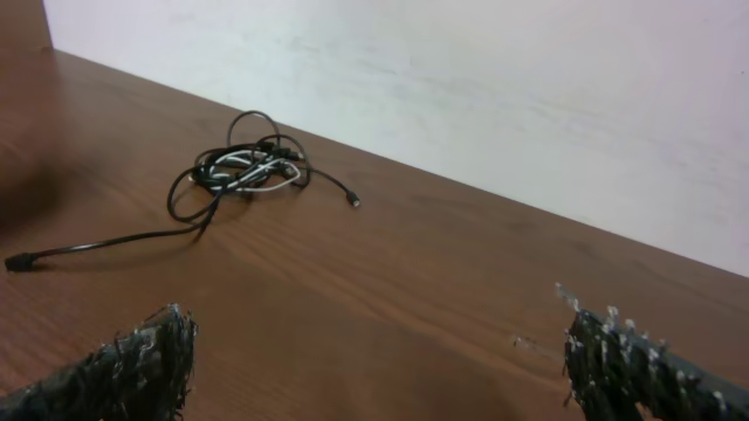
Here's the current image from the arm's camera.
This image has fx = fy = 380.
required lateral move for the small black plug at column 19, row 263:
left
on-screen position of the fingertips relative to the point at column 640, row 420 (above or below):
above
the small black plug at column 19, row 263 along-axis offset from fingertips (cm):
18.9
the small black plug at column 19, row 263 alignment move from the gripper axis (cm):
left 29.1, down 9.9
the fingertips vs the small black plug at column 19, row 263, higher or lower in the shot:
lower
